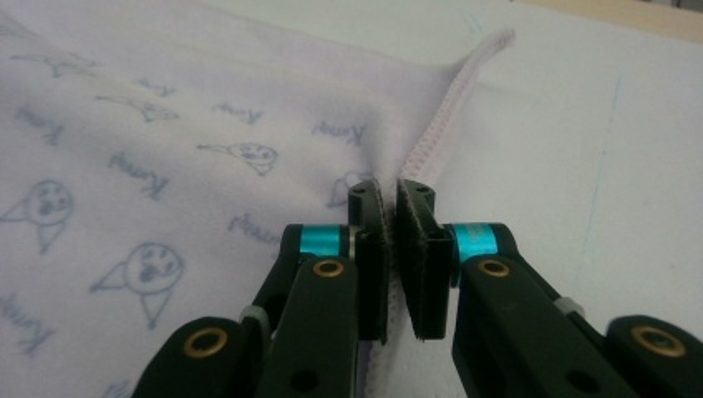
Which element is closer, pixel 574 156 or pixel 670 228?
pixel 670 228

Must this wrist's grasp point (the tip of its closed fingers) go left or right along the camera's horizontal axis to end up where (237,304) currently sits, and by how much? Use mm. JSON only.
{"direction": "left", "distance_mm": 44}

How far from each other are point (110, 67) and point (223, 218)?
0.134m

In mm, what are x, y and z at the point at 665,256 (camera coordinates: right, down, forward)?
(118, 22, 134)

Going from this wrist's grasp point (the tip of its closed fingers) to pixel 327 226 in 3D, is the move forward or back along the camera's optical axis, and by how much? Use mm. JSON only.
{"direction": "back", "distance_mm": 25}

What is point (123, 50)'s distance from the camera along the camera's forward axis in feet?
0.682

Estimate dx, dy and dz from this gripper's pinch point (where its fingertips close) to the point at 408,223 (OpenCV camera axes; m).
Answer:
(0.006, 0.000, -0.021)

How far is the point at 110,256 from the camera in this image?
13.3 cm

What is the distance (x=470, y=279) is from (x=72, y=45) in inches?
10.29

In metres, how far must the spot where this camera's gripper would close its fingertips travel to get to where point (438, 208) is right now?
0.044

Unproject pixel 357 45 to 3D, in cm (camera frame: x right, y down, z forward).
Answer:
(0.4, -8.8, 20.8)

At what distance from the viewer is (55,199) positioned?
15.0cm

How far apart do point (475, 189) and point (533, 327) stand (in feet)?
0.335

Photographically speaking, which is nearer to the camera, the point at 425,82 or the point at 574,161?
the point at 574,161

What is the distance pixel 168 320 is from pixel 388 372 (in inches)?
3.18

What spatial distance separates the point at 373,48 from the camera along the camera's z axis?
20.7 cm

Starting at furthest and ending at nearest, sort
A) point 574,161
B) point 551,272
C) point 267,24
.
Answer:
1. point 267,24
2. point 574,161
3. point 551,272

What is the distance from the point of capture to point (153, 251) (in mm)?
129

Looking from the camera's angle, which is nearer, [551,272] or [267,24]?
[551,272]

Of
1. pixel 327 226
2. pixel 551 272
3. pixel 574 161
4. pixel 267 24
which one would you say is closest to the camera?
pixel 327 226

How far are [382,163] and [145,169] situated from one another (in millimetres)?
102

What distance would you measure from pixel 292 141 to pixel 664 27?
0.234 metres

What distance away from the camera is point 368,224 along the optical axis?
0.288 feet

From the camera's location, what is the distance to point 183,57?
0.201 metres

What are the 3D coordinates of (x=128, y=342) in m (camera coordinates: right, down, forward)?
(-0.077, 0.050, 0.124)

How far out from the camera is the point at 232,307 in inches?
4.41

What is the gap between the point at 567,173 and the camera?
15.6 cm
